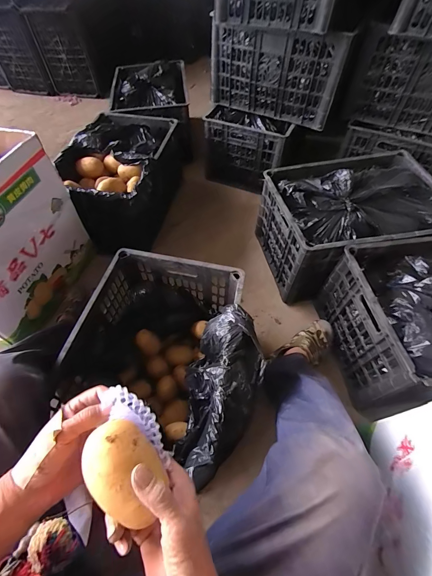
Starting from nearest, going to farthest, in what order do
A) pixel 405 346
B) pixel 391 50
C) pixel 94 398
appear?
1. pixel 94 398
2. pixel 405 346
3. pixel 391 50

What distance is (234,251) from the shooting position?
111.1 cm

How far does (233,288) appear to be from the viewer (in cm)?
71.9

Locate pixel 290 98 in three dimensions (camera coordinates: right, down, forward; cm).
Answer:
(24.8, -65.3, 98.8)

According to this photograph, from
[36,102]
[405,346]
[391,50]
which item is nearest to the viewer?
[405,346]

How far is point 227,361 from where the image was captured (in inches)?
23.88

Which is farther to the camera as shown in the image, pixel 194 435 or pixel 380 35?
pixel 380 35

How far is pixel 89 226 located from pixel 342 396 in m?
0.964

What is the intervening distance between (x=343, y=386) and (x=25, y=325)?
0.953 metres

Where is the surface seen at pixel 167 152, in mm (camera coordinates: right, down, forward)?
(-218, -598, 1231)

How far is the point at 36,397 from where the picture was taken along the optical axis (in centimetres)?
48.0

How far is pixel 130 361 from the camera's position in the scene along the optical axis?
31.23 inches

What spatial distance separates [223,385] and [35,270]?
659mm

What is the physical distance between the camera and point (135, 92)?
1.226m

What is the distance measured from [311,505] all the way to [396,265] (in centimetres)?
64.6

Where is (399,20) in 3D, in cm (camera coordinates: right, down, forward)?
(46.0, -68.4, 74.7)

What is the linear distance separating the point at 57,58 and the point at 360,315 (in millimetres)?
2177

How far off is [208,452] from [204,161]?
1.128 m

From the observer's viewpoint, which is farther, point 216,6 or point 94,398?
point 216,6

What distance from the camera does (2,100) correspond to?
1.810m

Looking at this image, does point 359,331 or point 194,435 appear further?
point 359,331

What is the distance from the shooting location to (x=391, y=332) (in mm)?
661

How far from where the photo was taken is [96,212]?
0.968 m
